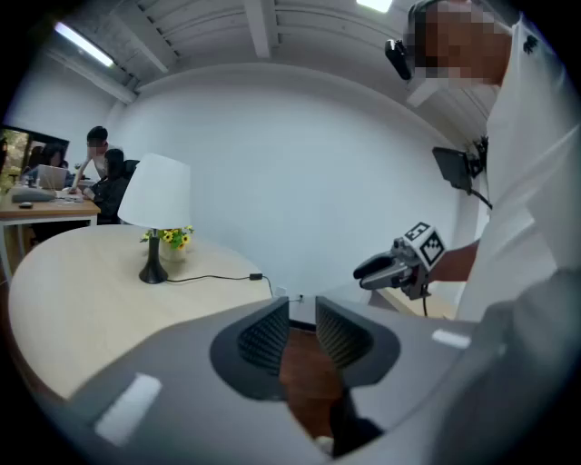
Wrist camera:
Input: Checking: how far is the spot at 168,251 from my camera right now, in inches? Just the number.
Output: 17.4
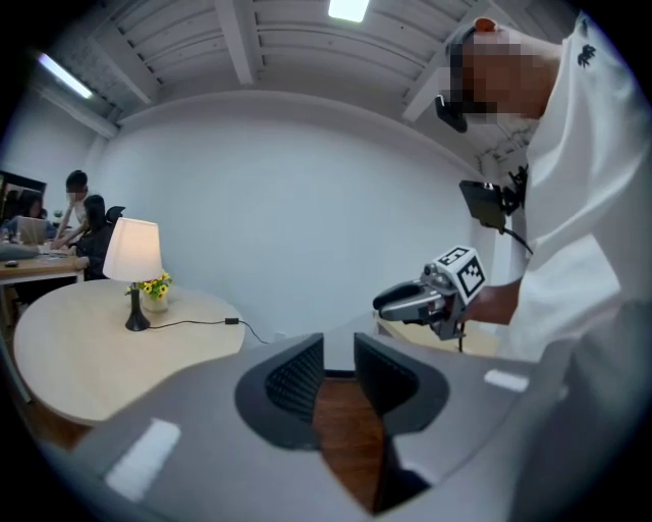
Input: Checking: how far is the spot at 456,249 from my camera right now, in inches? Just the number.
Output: 9.4
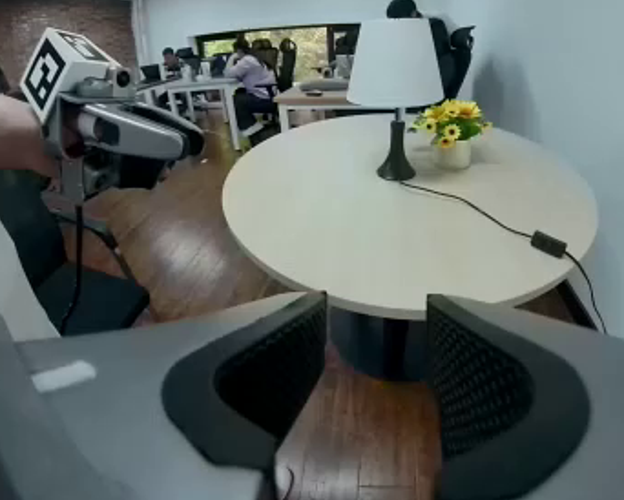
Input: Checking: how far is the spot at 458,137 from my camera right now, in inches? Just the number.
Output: 22.7
